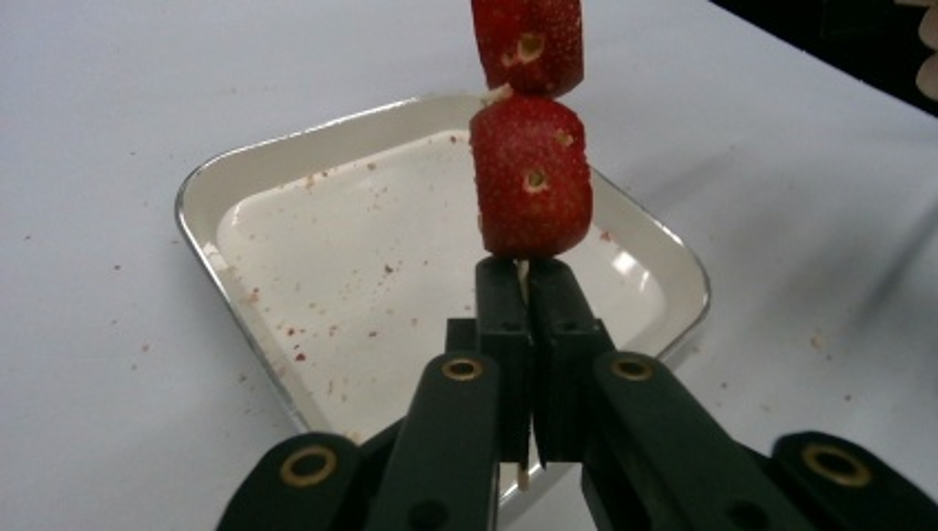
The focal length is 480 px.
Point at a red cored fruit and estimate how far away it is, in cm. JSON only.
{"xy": [525, 129], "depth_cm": 8.1}
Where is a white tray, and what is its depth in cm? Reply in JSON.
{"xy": [326, 215], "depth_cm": 18.4}
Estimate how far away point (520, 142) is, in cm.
8.2
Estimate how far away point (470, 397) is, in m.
0.07
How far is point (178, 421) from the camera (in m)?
0.13
